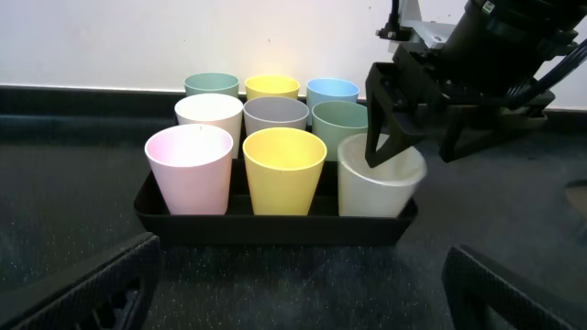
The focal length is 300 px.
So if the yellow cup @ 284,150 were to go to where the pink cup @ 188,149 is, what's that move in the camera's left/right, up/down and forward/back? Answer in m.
Left by 0.093 m, up by 0.000 m, back by 0.010 m

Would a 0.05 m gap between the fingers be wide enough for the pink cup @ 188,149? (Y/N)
N

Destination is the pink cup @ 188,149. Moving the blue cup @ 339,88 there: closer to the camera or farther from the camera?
Closer

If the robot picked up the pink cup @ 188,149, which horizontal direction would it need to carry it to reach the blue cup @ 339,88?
Right

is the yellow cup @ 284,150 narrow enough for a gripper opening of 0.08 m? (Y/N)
Y

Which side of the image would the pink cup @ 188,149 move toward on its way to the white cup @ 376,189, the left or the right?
Right

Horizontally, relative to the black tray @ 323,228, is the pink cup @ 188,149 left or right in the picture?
Left

